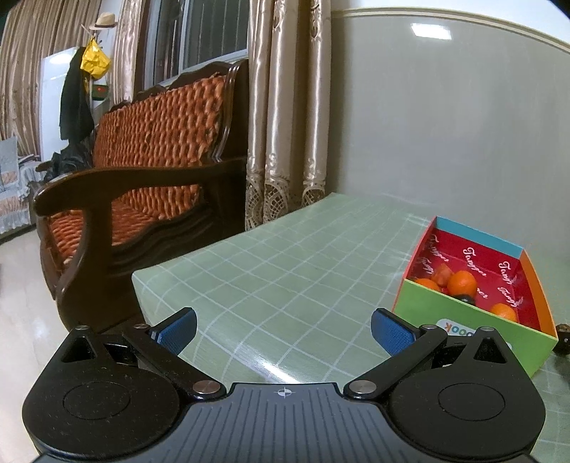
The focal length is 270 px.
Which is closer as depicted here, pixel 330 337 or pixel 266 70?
pixel 330 337

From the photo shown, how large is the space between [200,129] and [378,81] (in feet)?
1.755

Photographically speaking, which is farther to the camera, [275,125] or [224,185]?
[224,185]

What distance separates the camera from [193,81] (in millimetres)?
800

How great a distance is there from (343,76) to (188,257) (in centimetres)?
61.2

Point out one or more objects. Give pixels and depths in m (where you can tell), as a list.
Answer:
- pale glossy floor (21, 320)
- straw hat (103, 22)
- tall window (200, 32)
- yellow bag (94, 60): 1.276 m

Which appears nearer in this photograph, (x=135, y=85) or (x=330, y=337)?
(x=330, y=337)

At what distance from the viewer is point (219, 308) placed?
0.797ft

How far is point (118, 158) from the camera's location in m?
1.160

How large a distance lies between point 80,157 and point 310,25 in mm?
1691

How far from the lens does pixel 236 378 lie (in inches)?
7.50

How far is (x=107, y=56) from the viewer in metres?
1.340

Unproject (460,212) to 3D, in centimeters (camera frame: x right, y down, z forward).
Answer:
(41.9, -7.8, 53.0)

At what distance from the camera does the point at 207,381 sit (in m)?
0.063

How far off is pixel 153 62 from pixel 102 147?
0.675 metres

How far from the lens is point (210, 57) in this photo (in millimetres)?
1124

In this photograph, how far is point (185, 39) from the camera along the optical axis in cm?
101.7

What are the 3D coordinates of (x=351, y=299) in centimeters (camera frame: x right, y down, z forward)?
(7.0, 5.6, 26.8)
